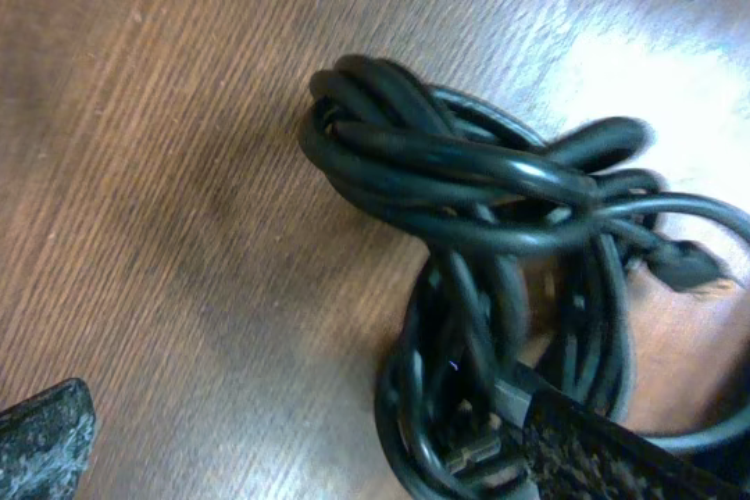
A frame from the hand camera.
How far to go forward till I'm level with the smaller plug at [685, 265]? The smaller plug at [685, 265] is 0.052 m ahead.
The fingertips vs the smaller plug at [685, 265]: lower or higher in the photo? The fingertips are lower in the photo.
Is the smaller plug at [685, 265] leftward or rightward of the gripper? That's right.
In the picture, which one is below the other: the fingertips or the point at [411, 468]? The point at [411, 468] appears below the fingertips in the picture.
